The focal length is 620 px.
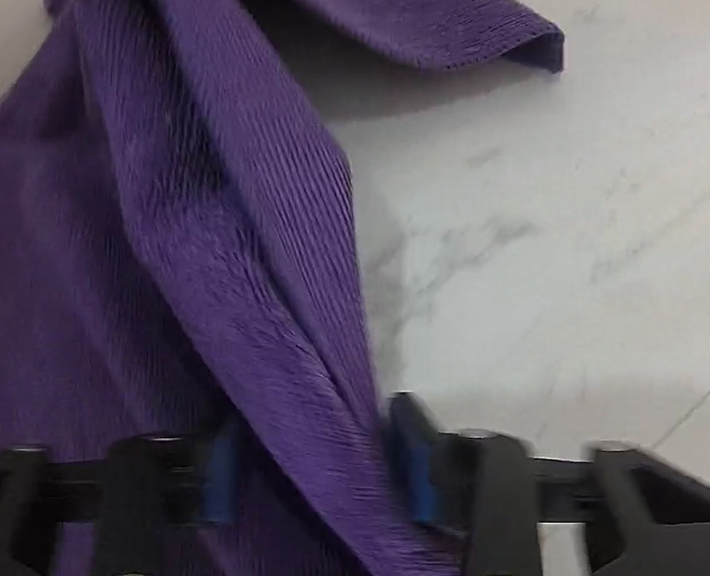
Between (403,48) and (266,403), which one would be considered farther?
(403,48)

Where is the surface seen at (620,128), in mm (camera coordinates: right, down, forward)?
(100, -58, 213)

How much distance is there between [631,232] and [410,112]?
9.0cm

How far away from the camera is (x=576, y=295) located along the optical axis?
187 mm

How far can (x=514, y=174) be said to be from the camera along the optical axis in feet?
0.682

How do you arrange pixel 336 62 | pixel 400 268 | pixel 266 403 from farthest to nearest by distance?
pixel 336 62 → pixel 400 268 → pixel 266 403

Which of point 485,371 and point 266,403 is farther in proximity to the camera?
point 485,371

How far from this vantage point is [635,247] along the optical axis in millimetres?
193

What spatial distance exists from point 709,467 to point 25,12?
0.371 metres

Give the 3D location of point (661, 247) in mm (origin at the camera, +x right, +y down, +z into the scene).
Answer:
(103, -13, 191)

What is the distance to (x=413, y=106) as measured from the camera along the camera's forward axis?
223 mm

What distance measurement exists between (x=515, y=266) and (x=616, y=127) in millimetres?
73

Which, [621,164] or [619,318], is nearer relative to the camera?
[619,318]

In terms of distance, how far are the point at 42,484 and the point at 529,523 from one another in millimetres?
68

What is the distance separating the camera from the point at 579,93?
0.221 meters

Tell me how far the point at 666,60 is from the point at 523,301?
131 mm

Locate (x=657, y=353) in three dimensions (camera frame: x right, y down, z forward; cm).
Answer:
(9.4, 2.1, 17.7)

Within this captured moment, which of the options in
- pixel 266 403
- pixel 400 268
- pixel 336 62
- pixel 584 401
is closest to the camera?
pixel 266 403

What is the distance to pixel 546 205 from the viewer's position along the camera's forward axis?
202 mm

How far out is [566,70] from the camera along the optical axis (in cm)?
22.7

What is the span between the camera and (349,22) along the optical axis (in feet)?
0.702

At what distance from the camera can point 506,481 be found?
85mm

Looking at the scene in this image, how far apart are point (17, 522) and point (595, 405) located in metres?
0.155
